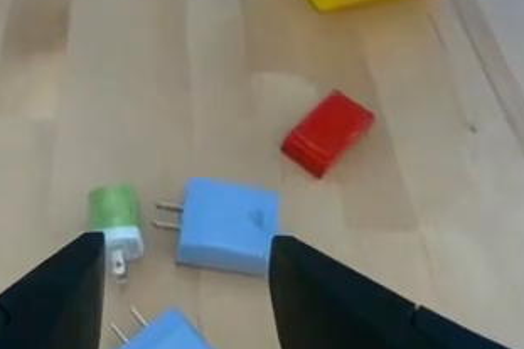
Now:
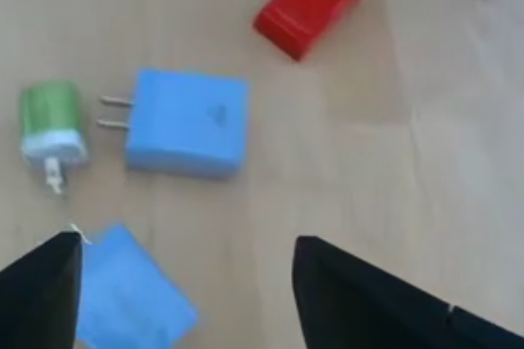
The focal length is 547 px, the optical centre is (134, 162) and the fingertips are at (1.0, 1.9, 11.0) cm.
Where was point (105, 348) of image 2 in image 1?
out of view
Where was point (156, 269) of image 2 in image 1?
[207, 347]
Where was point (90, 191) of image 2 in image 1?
[146, 282]
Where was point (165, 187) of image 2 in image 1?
[210, 281]
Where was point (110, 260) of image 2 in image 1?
[167, 339]
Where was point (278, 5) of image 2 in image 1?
[301, 133]
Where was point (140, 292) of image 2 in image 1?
out of view
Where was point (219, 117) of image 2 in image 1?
[258, 219]
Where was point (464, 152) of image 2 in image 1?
[467, 257]
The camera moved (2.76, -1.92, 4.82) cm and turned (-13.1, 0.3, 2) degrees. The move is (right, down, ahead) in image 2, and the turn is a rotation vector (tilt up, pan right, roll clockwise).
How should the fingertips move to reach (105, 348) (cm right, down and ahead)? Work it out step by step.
In image 1: out of view, so can't triangulate
Depth by eye ≈ 22.1 cm
Right of the camera = (x - centre x) × depth / focal length = (105 - 134) × 22.1 / 547 = -1.2 cm
Down from the camera = (y - centre y) × depth / focal length = (348 - 162) × 22.1 / 547 = 7.5 cm
Offset = (right, down, depth) - fingertips = (-1.2, 7.5, 22.1) - (1.0, 1.9, 11.0) = (-2.2, 5.6, 11.1) cm
Between the fingers? no
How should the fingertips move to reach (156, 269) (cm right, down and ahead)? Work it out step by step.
In image 1: (207, 347)
Lens distortion: small
With the camera's turn undone = (207, 347) rotated by (13.1, -0.3, -2) degrees = (205, 213)
Parallax in y = 213 - 269 = -56 px
Pixels from centre = 213 - 162 = 51 px
Depth = (focal length × move down - pixels from centre × move ahead) / parallax = (547 × (-1.92) - 51 × 4.82) / (-56) = (-1050.24 - 245.82) / (-56) = -1296.06 / (-56) = 23.1 cm
Right of the camera = (x - centre x) × depth / focal length = (156 - 134) × 23.1 / 547 = 0.9 cm
Down from the camera = (y - centre y) × depth / focal length = (269 - 162) × 23.1 / 547 = 4.5 cm
Offset = (right, down, depth) - fingertips = (0.9, 4.5, 23.1) - (1.0, 1.9, 11.0) = (-0.1, 2.6, 12.1) cm
Between the fingers? no
